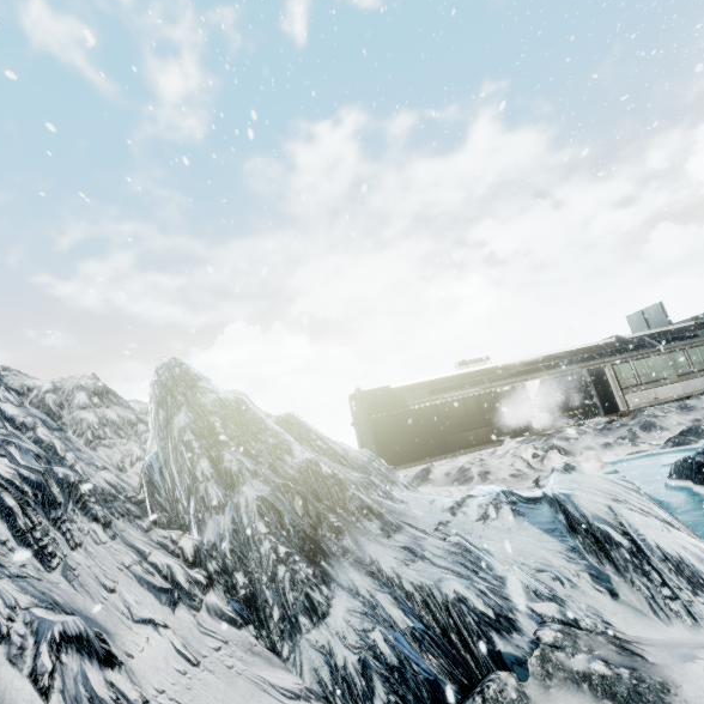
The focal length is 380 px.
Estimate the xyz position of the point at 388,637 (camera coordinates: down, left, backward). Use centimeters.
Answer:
(300, -38, -402)

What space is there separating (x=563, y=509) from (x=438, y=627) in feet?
9.61

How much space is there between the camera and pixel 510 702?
335 cm

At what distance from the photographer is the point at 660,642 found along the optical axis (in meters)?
4.15

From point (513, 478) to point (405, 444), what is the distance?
7212mm

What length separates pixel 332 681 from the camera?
150 inches

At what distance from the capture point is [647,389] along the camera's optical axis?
22.0m

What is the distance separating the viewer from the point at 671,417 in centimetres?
1766

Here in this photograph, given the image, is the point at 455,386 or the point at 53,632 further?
the point at 455,386

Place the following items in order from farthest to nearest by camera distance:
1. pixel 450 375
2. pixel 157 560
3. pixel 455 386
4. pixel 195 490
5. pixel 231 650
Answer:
1. pixel 455 386
2. pixel 450 375
3. pixel 195 490
4. pixel 157 560
5. pixel 231 650

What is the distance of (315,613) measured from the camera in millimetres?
4372

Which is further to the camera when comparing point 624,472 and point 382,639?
point 624,472

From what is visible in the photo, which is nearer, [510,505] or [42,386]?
[510,505]

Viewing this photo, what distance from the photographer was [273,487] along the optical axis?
18.8 feet

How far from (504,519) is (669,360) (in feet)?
74.7

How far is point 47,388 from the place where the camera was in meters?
8.31

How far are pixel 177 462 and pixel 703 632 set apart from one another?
7.28 meters

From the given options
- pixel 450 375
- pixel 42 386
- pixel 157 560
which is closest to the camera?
pixel 157 560

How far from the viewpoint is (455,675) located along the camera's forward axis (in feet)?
12.6

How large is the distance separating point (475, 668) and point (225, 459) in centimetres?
431

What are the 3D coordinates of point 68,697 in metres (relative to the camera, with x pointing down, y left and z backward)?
(2.44, 2.00, -2.69)

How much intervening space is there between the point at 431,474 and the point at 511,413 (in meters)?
8.31

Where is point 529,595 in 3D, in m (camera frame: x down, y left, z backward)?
(3.02, -2.19, -4.77)
